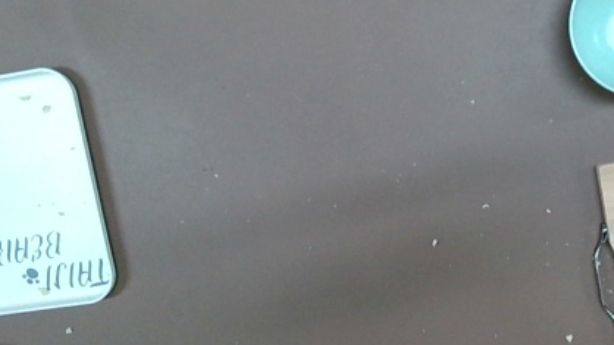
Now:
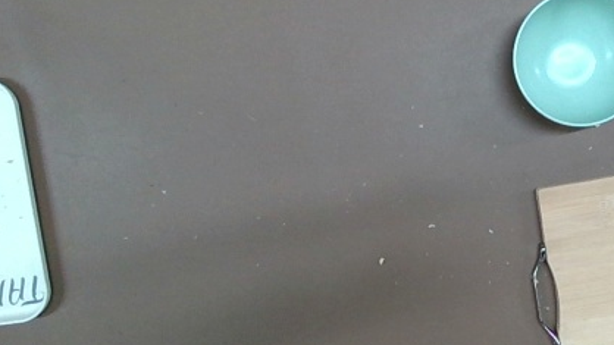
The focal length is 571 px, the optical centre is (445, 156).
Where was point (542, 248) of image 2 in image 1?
[604, 229]
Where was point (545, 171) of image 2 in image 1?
[606, 146]
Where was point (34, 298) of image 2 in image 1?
[101, 280]
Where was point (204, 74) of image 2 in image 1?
[251, 55]
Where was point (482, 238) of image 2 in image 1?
[539, 218]
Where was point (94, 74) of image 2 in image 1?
[145, 59]
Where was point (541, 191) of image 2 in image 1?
[602, 168]
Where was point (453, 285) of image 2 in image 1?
[509, 267]
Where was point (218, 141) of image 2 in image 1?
[266, 123]
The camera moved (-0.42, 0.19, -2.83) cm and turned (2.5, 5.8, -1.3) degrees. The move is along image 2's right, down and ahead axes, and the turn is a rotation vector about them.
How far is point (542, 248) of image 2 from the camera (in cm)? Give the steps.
Match in image 1: (604, 229)
Lens distortion: small
Corrected for the turn = (604, 229) rotated by (-2.5, -5.8, 1.3) degrees = (542, 255)
Shift in y = 255 - 248 = 7 px, too small to triangulate
Depth by eye ≈ 60.7 cm
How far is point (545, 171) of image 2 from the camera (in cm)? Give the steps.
Match in image 1: (606, 146)
Lens distortion: small
Corrected for the turn = (606, 146) rotated by (-2.5, -5.8, 1.3) degrees = (545, 174)
Shift in y = 174 - 171 = 3 px, too small to triangulate
Depth by eye ≈ 60.8 cm
